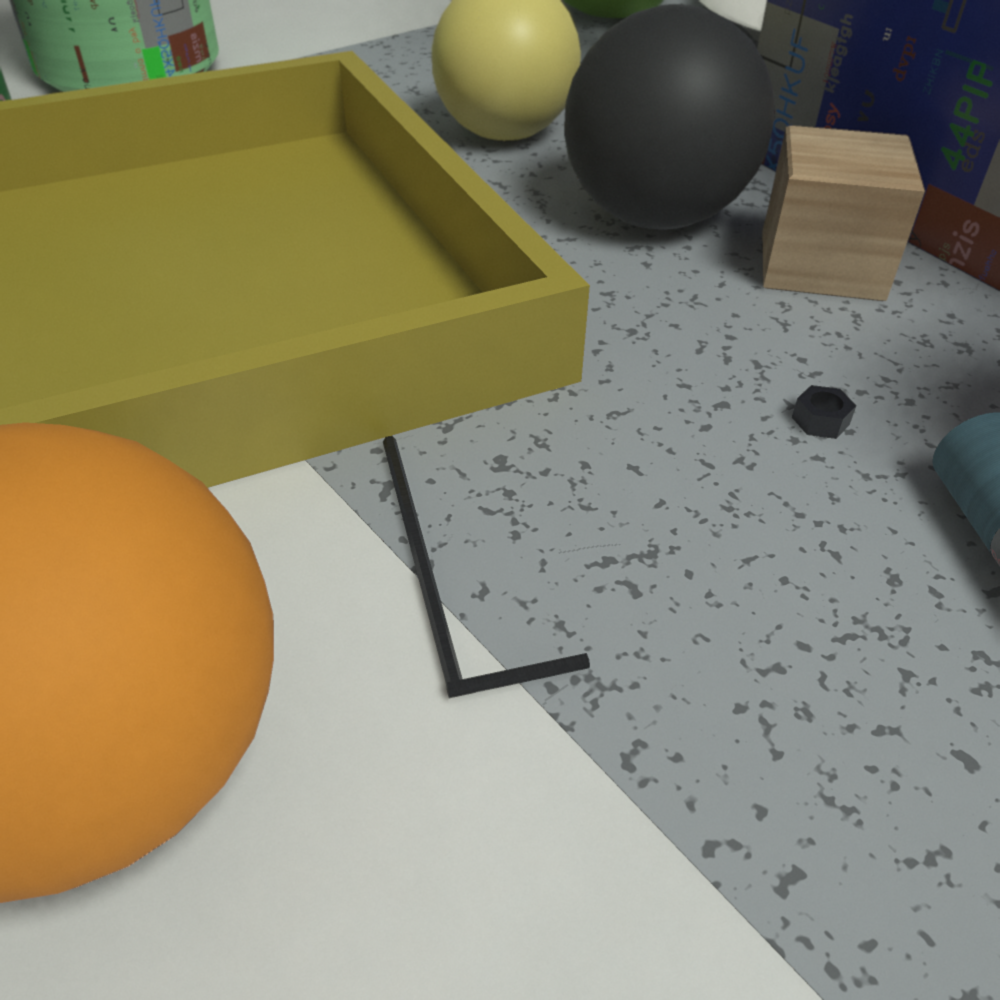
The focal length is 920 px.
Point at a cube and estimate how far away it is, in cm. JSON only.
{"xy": [840, 212], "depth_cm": 26.7}
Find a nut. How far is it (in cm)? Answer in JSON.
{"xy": [823, 411], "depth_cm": 23.4}
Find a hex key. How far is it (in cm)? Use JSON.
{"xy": [437, 611], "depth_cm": 19.1}
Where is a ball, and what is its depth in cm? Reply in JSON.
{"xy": [505, 64], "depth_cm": 32.6}
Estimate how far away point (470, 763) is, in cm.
17.0
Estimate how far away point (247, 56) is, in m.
0.434
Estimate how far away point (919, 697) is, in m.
0.180
